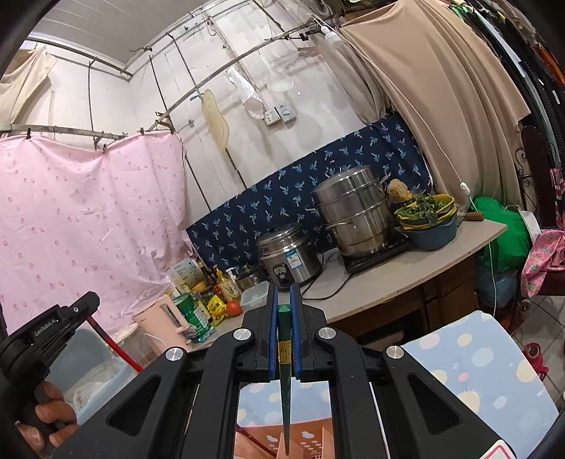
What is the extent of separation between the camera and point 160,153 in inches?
44.64

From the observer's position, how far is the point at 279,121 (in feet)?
3.883

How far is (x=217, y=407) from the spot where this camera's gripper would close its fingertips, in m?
0.091

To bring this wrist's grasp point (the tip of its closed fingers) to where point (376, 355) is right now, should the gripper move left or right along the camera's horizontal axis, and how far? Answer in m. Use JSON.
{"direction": "right", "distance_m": 0.032}

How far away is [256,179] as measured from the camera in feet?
4.219

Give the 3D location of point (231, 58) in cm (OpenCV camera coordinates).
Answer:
(-36.1, -124.0, 111.1)

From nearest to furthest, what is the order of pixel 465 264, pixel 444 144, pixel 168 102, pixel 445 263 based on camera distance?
pixel 445 263 → pixel 465 264 → pixel 444 144 → pixel 168 102

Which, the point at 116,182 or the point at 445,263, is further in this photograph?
the point at 116,182

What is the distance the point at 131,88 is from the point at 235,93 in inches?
43.29

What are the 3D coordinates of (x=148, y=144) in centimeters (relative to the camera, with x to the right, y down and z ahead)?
(-82.4, -56.3, 106.0)

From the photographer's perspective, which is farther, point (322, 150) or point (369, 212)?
point (322, 150)

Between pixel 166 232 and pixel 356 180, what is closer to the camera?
pixel 356 180

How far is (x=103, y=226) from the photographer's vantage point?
2.399 feet

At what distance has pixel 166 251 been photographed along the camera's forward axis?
1.115 m

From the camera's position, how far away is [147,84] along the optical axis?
3.990 ft

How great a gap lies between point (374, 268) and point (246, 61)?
146.7cm

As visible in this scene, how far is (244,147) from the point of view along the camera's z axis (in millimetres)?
1253

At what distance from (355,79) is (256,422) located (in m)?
1.496

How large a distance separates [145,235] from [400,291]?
1.183m

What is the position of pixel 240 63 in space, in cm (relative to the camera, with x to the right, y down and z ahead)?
(-28.3, -113.2, 107.0)

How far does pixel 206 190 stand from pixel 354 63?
120.6 cm

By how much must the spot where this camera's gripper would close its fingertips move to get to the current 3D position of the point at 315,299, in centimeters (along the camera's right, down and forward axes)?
(11.6, 19.0, 64.6)

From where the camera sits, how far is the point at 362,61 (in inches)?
33.38

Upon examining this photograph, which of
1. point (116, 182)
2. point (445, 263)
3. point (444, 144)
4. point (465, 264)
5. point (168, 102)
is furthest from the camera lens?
point (168, 102)

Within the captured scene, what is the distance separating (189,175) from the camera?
4.402 ft

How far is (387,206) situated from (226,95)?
3.915 feet

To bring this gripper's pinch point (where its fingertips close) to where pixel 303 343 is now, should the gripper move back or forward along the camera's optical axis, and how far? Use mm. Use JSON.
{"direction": "back", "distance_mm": 58}
